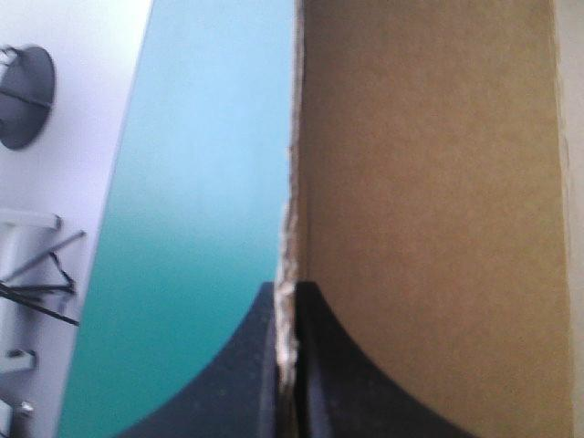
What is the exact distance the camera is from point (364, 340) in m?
0.15

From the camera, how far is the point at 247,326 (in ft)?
0.30

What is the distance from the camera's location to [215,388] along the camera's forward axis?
0.07 metres

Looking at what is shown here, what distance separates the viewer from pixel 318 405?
66 millimetres

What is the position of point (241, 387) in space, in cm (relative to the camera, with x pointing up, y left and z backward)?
(-3.0, 0.7, -7.1)

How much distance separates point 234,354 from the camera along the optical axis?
81 mm

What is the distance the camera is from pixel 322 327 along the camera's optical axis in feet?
0.30

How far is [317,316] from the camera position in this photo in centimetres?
9.6

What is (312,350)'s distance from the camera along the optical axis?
83mm

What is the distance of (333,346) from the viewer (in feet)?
0.28
